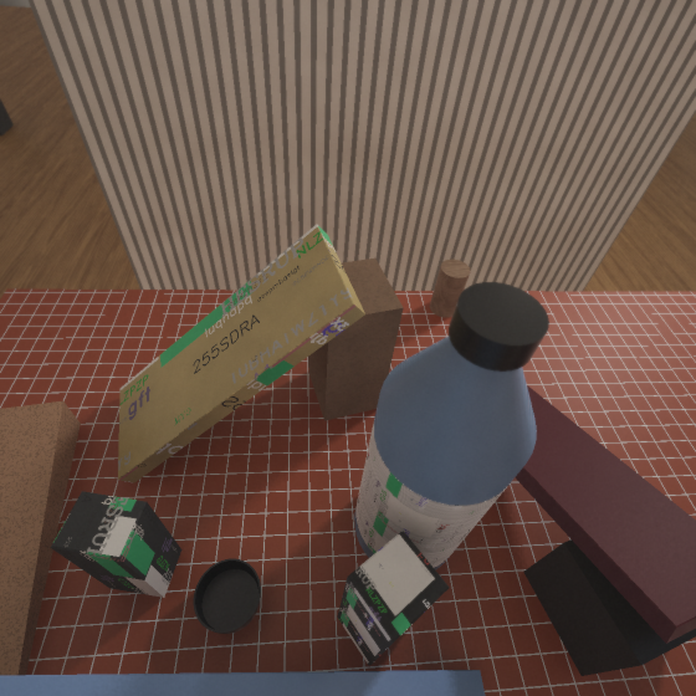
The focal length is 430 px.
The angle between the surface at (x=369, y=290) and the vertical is 90 degrees.
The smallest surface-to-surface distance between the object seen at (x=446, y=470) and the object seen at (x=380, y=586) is 0.7 cm.
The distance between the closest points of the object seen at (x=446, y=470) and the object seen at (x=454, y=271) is 17.2 cm.
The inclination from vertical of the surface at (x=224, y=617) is 90 degrees.
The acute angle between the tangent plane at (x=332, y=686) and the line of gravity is 62 degrees.
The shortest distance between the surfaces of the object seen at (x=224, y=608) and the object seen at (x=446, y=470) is 6.5 cm.
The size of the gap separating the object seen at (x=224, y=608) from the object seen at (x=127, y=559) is 2.0 cm.
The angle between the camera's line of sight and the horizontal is 49 degrees.
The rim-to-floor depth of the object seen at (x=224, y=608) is 1.3 cm.
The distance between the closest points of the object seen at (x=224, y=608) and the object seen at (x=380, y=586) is 4.4 cm.
